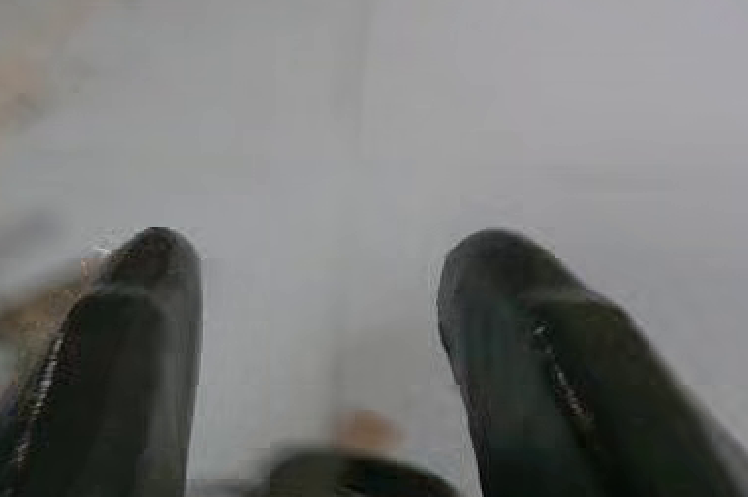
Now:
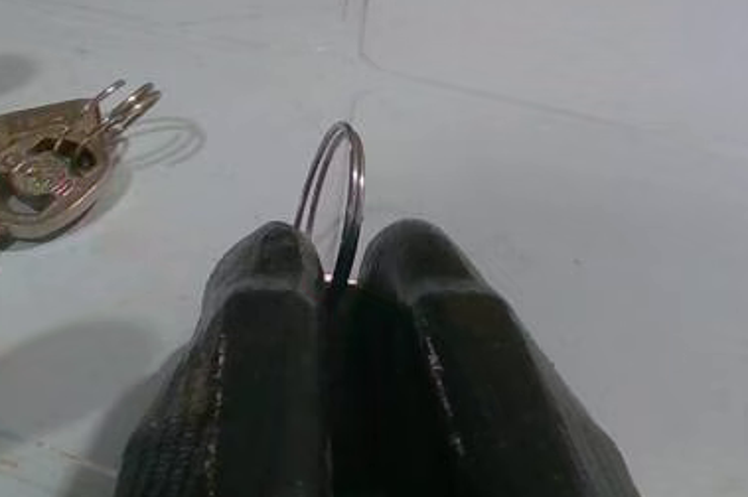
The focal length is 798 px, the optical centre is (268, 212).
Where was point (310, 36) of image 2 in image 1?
[310, 140]
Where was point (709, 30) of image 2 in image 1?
[713, 45]
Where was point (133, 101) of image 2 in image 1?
hidden
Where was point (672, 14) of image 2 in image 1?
[672, 36]
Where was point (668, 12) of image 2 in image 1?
[668, 34]
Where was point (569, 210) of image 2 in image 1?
hidden
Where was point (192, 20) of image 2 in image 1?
[200, 146]
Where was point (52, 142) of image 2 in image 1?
hidden
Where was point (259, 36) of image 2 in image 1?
[262, 150]
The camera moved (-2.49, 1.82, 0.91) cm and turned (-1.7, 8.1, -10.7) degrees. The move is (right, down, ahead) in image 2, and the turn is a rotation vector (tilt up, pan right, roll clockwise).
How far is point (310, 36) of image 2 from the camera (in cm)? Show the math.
Same point in image 1: (310, 140)
Lens distortion: small
Corrected for the turn = (310, 140) rotated by (1.7, -8.1, 10.7) degrees = (213, 115)
Parallax in x = 213 − 310 = -97 px
Pixels from centre = 213 − 268 = -55 px
Depth = (focal length × move right − pixels from centre × move ahead) / parallax = (798 × (-2.49) − (-55) × 0.91) / (-97) = (-1987.02 − (-50.05)) / (-97) = -1936.97 / (-97) = 20.0 cm
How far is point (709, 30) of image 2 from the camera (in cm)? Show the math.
Same point in image 1: (713, 45)
Lens distortion: small
Corrected for the turn = (713, 45) rotated by (1.7, -8.1, 10.7) degrees = (601, 103)
Parallax in x = 601 − 709 = -108 px
Pixels from centre = 601 − 268 = 333 px
Depth = (focal length × move right − pixels from centre × move ahead) / parallax = (798 × (-2.49) − 333 × 0.91) / (-108) = (-1987.02 − 303.03) / (-108) = -2290.05 / (-108) = 21.2 cm
